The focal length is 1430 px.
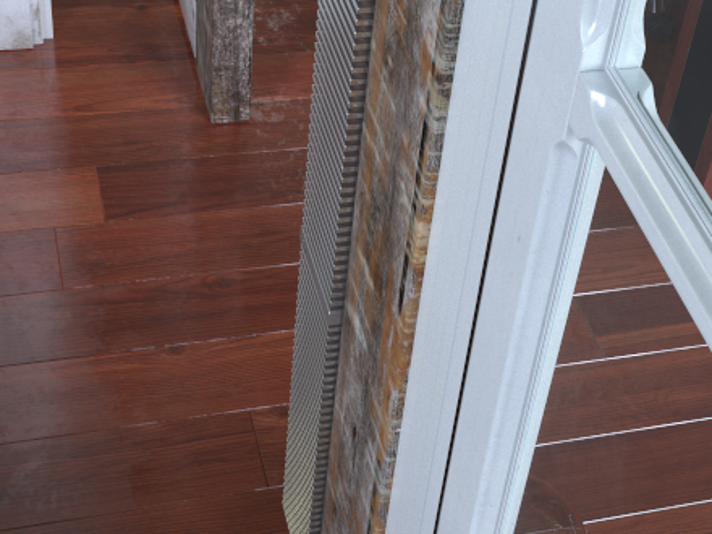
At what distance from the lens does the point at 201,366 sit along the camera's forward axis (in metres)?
2.13

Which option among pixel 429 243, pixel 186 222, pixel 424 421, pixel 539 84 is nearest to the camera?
pixel 539 84

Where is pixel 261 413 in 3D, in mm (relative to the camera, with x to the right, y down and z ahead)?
(-133, 208, 2067)

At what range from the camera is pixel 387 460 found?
1.14 meters

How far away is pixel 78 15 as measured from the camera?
9.05 ft

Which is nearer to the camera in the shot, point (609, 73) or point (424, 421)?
point (609, 73)

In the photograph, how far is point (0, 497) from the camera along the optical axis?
6.33 ft

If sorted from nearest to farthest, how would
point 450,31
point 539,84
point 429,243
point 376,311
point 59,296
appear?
point 539,84
point 450,31
point 429,243
point 376,311
point 59,296

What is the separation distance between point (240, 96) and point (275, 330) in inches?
20.4

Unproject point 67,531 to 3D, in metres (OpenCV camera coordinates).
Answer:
(-0.37, 0.34, 1.90)

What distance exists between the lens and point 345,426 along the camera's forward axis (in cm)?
127

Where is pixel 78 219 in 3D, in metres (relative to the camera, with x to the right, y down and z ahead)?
(-0.44, -0.08, 2.34)

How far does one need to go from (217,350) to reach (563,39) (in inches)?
59.1

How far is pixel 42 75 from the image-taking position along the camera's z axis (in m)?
2.61

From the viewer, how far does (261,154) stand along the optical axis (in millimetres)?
2495

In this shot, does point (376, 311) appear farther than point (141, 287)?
No

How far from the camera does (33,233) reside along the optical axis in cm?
231

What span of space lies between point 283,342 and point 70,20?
3.01 feet

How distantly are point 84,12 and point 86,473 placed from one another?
43.8 inches

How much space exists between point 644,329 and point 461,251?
24cm

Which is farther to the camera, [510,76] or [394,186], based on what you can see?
[394,186]

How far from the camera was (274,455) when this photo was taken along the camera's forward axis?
2.01m

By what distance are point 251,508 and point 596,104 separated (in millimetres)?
1353
